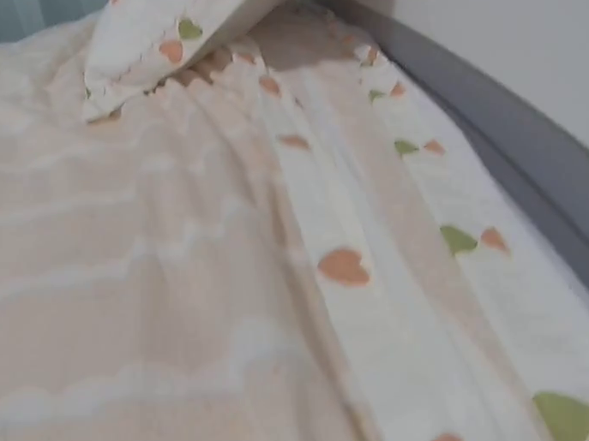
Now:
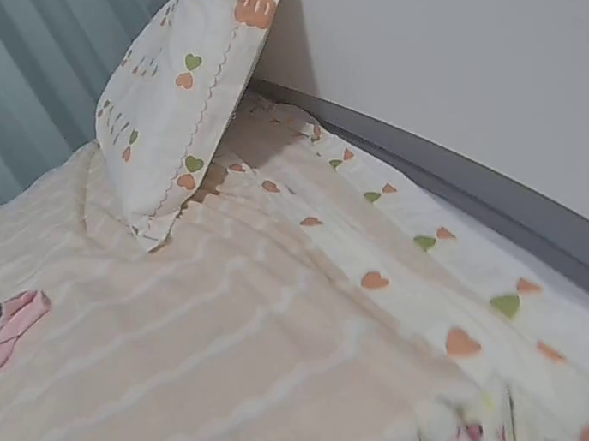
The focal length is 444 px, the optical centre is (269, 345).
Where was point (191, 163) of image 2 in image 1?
[186, 28]
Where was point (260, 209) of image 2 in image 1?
[244, 111]
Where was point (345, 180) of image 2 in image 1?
[378, 117]
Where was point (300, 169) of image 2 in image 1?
[326, 88]
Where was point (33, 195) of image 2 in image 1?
[40, 40]
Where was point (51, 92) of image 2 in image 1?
out of view
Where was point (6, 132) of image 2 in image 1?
out of view
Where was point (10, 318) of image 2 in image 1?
out of view
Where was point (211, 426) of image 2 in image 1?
out of view
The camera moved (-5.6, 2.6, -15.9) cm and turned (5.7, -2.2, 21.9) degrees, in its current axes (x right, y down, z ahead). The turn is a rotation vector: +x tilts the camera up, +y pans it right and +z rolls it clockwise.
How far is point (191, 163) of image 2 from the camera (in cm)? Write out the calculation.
Match in image 1: (186, 28)
Lens distortion: too large to triangulate
Estimated depth ≈ 52.8 cm
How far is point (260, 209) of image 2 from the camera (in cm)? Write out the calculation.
Match in image 1: (244, 111)
Lens distortion: too large to triangulate
Estimated depth ≈ 47.8 cm
